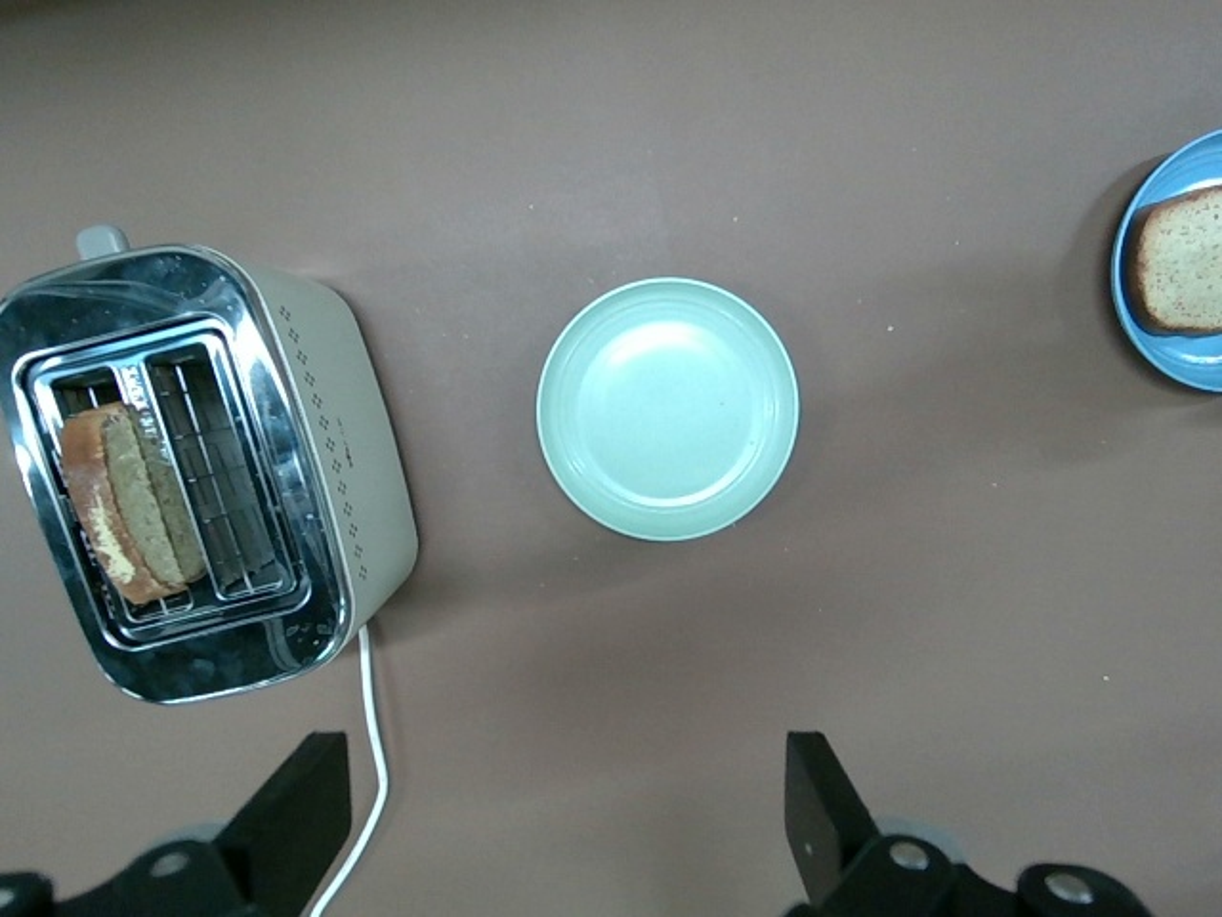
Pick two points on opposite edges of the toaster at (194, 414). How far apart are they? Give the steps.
Real size: about 24.4 cm
Edges: (139, 248), (282, 678)
Size in pixels = sqrt((282 - 139)^2 + (678 - 248)^2) = 453 px
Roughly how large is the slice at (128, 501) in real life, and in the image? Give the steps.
Real size: about 10.0 cm
Edges: (92, 410), (165, 594)
Size in pixels = sqrt((165 - 92)^2 + (594 - 410)^2) = 198 px
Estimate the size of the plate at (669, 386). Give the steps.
Real size: about 20.0 cm
Edges: (574, 502), (761, 316)
Size in pixels = sqrt((761 - 574)^2 + (502 - 316)^2) = 264 px
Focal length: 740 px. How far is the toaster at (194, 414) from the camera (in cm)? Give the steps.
Depth = focal length * real size / size in pixels = 740 * 24.4 / 453 = 39.9 cm
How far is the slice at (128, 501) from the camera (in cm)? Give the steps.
Depth = focal length * real size / size in pixels = 740 * 10.0 / 198 = 37.4 cm
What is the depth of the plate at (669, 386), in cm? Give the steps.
Depth = focal length * real size / size in pixels = 740 * 20.0 / 264 = 56.1 cm
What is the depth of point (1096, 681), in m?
0.624
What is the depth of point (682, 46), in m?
0.550
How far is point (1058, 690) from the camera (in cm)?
62.4
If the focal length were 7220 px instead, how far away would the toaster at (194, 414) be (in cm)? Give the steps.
Depth = focal length * real size / size in pixels = 7220 * 24.4 / 453 = 388.9 cm
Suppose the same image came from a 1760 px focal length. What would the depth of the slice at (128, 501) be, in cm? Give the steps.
Depth = focal length * real size / size in pixels = 1760 * 10.0 / 198 = 88.9 cm
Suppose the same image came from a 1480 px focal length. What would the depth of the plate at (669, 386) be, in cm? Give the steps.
Depth = focal length * real size / size in pixels = 1480 * 20.0 / 264 = 112.1 cm
